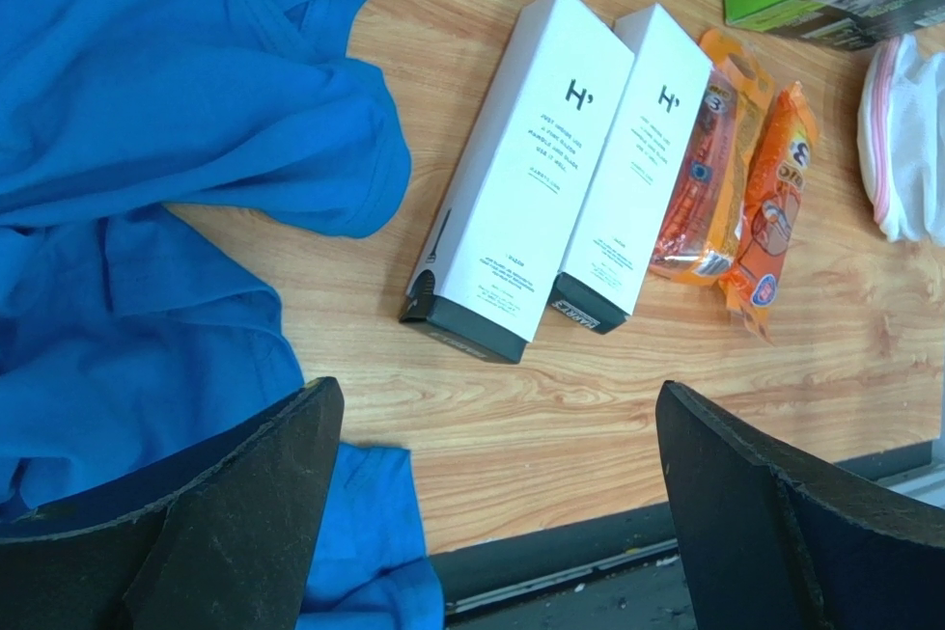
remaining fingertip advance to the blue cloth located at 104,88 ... 9.5 centimeters
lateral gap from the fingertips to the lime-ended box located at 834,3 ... 21.6 centimeters right
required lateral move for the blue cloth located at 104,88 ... left
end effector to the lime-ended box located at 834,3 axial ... 33.9 centimeters
